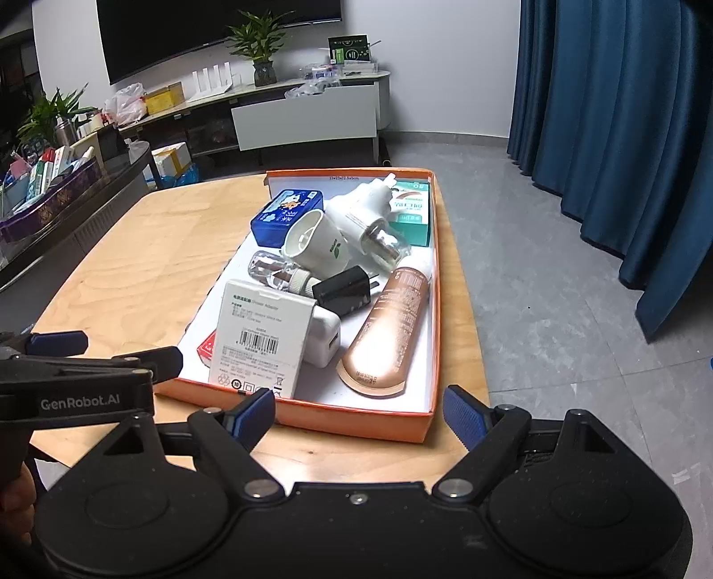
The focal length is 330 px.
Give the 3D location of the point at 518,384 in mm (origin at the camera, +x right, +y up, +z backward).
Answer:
(349, -157, -655)

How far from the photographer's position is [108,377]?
3.68 inches

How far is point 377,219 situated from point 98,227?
67.6 cm

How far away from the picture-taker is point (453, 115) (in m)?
1.538

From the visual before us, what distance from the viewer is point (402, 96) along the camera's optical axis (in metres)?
1.488

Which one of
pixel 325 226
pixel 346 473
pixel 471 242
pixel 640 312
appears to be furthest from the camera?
pixel 471 242

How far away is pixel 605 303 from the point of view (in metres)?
0.792

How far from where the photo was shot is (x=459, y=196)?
1.245 m

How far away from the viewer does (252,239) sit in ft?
1.274

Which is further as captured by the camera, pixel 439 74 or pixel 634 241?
pixel 439 74

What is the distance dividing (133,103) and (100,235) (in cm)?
124.7

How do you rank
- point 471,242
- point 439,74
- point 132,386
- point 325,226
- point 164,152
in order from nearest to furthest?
point 132,386
point 325,226
point 471,242
point 164,152
point 439,74

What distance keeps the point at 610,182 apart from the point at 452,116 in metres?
1.027

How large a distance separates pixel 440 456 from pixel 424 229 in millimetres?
230

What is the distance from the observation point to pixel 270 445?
0.691 ft

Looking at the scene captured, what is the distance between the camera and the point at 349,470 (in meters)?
0.198

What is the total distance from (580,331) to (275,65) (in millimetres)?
1805

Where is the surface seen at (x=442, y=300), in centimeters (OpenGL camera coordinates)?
(7.4, 1.0, -29.1)

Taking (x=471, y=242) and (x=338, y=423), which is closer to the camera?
(x=338, y=423)

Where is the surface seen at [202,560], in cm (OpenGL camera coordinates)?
(-2.4, -3.8, -3.6)

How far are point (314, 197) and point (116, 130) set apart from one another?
81.2 centimetres

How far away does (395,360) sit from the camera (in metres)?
0.238

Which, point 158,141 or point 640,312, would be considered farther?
point 158,141
